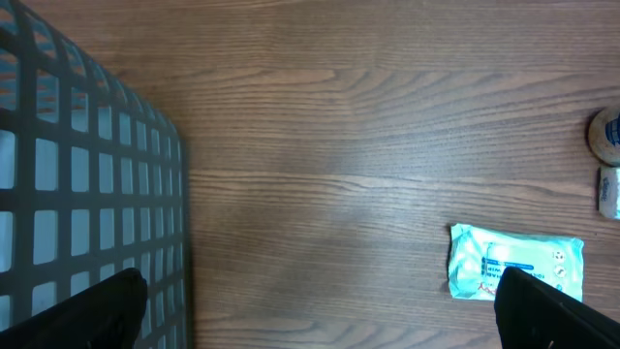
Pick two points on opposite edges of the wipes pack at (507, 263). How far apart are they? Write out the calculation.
Real span ≈ 12.7 cm
Edges: (450, 260), (582, 267)
Span in the image = √((582 - 450)² + (267 - 260)²) = 132 px
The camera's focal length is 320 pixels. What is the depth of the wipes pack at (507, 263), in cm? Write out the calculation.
Depth = focal length × real span / span in the image = 320 × 12.7 / 132 = 30.8 cm
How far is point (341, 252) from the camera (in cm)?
34.8
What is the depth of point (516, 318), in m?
0.076
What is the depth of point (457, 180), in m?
0.342
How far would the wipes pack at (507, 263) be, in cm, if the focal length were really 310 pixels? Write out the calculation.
Depth = focal length × real span / span in the image = 310 × 12.7 / 132 = 29.8 cm
